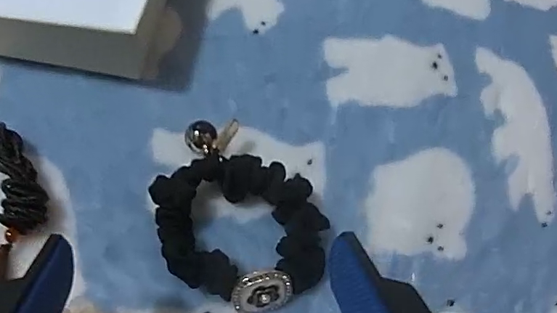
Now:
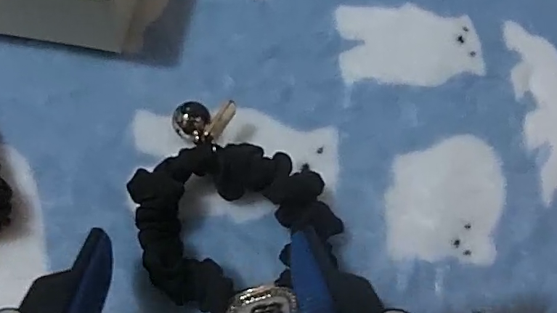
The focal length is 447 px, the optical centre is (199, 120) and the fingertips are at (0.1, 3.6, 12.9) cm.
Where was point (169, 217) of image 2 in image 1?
[183, 216]
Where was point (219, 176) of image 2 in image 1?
[225, 182]
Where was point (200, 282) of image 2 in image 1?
[210, 269]
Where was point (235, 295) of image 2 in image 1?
[239, 279]
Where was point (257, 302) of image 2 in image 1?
[257, 284]
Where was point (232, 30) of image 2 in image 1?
[234, 60]
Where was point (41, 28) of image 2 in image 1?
[70, 57]
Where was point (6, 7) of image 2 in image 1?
[39, 38]
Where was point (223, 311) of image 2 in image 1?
[229, 293]
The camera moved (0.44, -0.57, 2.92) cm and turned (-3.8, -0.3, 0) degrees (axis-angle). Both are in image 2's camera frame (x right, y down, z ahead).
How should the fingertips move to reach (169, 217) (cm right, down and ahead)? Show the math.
Same point in image 1: (183, 216)
Lens distortion: small
With the camera's turn undone = (183, 216) rotated by (3.8, 0.3, 0) degrees = (186, 185)
Shift in y = 185 - 217 = -32 px
Pixels from centre = 185 - 120 = 65 px
Depth = (focal length × move down - pixels from centre × move ahead) / shift = (447 × (-0.57) - 65 × 2.92) / (-32) = (-254.79 - 189.8) / (-32) = -444.59 / (-32) = 13.9 cm
Right of the camera = (x - centre x) × depth / focal length = (169 - 199) × 13.9 / 447 = -0.9 cm
Down from the camera = (y - centre y) × depth / focal length = (217 - 120) × 13.9 / 447 = 3.0 cm
Offset = (right, down, depth) - fingertips = (-0.9, 3.0, 13.9) - (0.1, 3.6, 12.9) = (-1.0, -0.6, 1.0) cm
Is that point where the fingertips would close? maybe
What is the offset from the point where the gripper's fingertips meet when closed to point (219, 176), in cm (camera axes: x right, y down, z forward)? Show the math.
Same point in image 1: (225, 182)
Lens distortion: small
With the camera's turn undone = (225, 182) rotated by (3.8, 0.3, 0) degrees = (227, 152)
Shift in y = 152 - 176 = -24 px
Pixels from centre = 152 - 120 = 32 px
Depth = (focal length × move down - pixels from centre × move ahead) / shift = (447 × (-0.57) - 32 × 2.92) / (-24) = (-254.79 - 93.44) / (-24) = -348.23 / (-24) = 14.5 cm
Right of the camera = (x - centre x) × depth / focal length = (219 - 199) × 14.5 / 447 = 0.6 cm
Down from the camera = (y - centre y) × depth / focal length = (176 - 120) × 14.5 / 447 = 1.8 cm
Offset = (right, down, depth) - fingertips = (0.6, 1.8, 14.5) - (0.1, 3.6, 12.9) = (0.5, -1.8, 1.6) cm
Is that point where the fingertips would close? no
